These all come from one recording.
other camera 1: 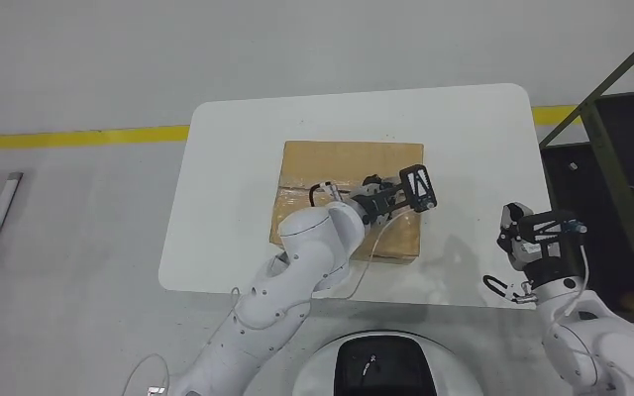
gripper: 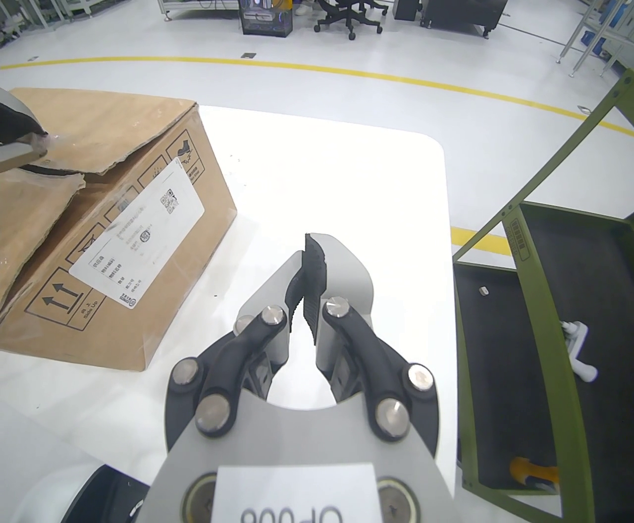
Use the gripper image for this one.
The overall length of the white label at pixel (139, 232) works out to 0.126 metres.
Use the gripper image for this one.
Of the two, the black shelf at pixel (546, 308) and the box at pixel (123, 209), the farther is the black shelf.
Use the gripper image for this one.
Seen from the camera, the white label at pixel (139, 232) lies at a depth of 0.201 metres.
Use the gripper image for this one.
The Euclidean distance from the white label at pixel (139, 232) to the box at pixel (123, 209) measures 0.026 metres.
